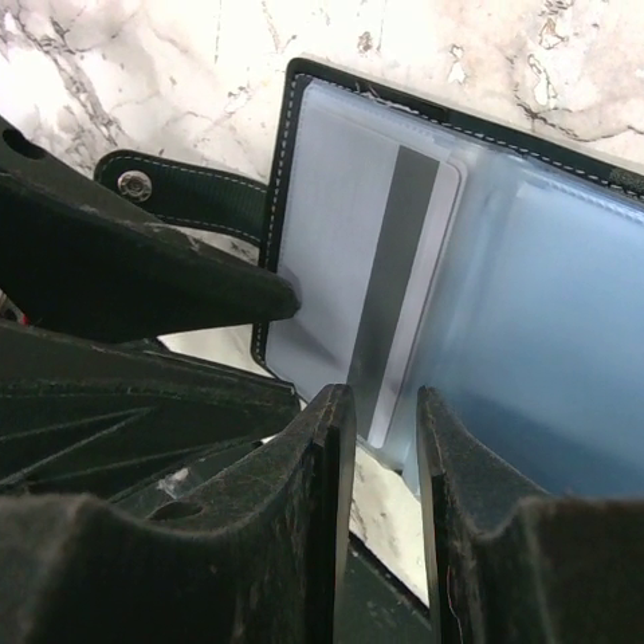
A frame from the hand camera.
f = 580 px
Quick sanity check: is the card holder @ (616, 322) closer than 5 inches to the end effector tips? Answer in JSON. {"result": true}
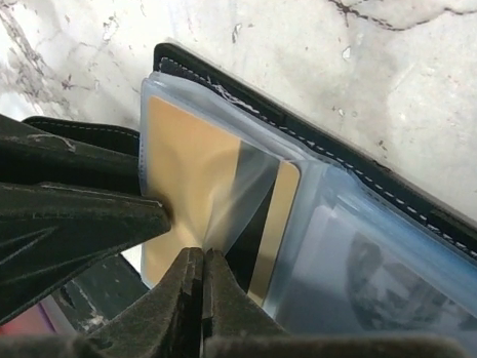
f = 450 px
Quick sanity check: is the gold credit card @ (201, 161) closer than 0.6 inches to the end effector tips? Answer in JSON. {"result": false}
